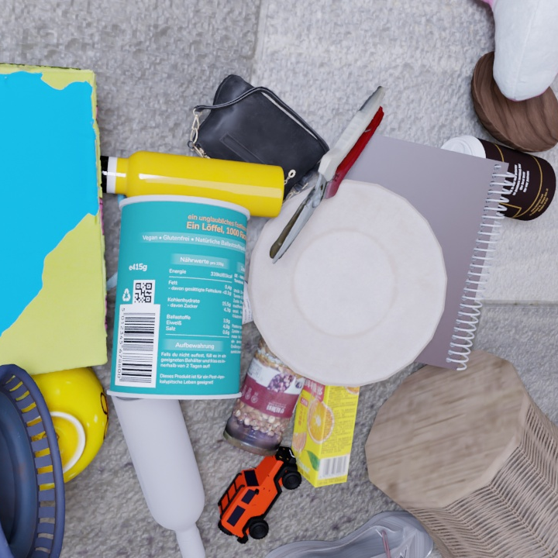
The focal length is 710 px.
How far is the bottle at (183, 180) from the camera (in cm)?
56.9
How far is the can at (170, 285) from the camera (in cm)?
54.9
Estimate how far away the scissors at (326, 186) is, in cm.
62.0
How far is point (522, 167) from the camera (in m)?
0.721
